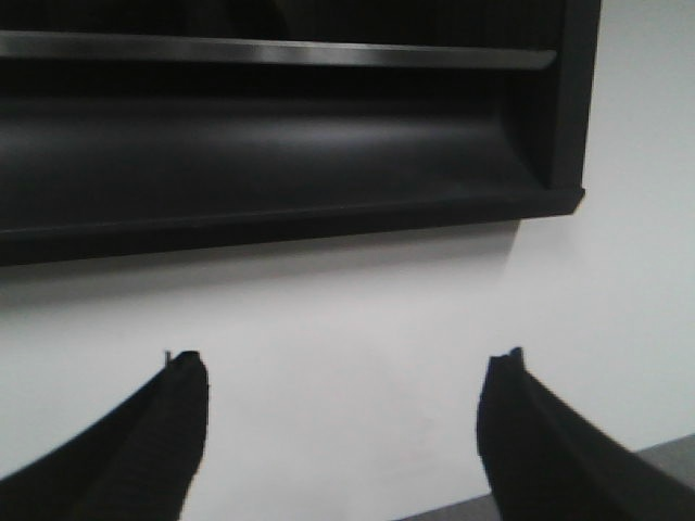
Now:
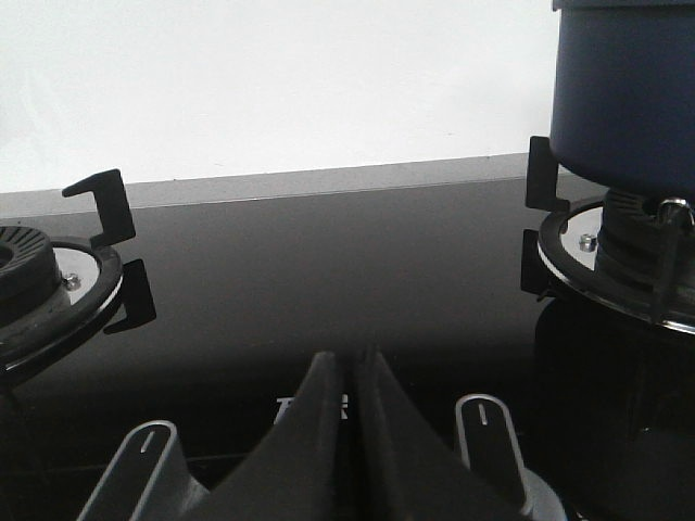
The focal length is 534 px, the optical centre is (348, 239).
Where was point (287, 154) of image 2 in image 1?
out of view
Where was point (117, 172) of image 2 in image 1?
out of view
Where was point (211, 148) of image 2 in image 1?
out of view
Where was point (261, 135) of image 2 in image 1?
out of view
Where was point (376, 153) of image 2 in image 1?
out of view
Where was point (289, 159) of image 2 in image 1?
out of view
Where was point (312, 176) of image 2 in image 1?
out of view
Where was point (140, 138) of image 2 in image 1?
out of view
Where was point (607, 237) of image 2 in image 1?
out of view
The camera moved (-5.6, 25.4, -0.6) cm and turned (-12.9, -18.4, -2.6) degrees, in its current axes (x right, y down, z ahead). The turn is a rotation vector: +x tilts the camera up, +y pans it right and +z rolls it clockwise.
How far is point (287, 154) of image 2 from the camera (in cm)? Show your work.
In image 1: out of view, so can't triangulate
Depth ≈ 54.7 cm
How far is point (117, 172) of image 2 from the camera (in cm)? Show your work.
In image 1: out of view, so can't triangulate
Depth ≈ 36.0 cm
